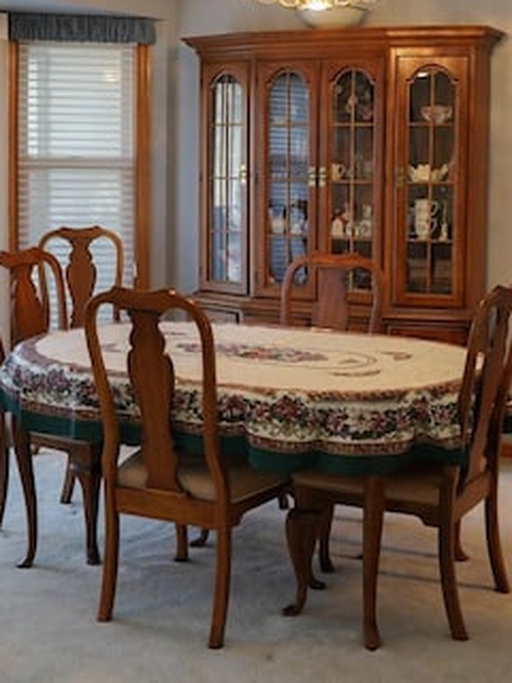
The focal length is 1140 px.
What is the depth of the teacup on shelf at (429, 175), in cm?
500.4
